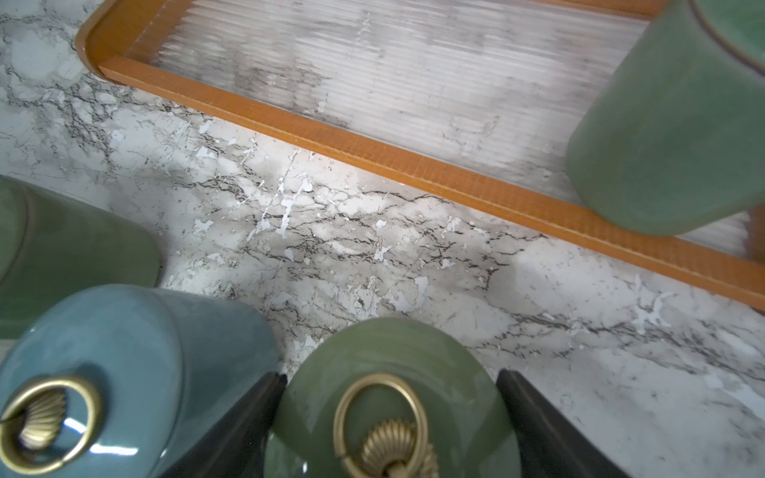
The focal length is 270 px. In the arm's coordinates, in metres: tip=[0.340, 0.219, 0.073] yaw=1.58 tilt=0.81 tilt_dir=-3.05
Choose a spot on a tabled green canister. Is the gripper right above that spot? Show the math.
Tabled green canister: pixel (389, 351)
Spot straight below the gripper: (398, 392)
Offset right in the image ≈ -0.002 m
Offset up in the image ≈ 0.013 m
Image right, in the arm's axes = (cos(yaw), sin(yaw)) = (cos(1.58), sin(1.58)) = (-0.009, 1.000)
Image up, in the arm's axes = (-sin(yaw), cos(yaw)) = (-1.000, -0.009)
Move = offset right × image right + offset up × image up = -0.002 × (-0.009, 1.000) + 0.013 × (-1.000, -0.009) = (-0.013, -0.002) m
New position = tip + move = (0.340, 0.219) + (-0.013, -0.002) = (0.327, 0.217) m
Length of the move = √((-0.013)² + (-0.002)²) = 0.013 m
Lined up (within 0.02 m)? 0.013 < 0.02, so yes
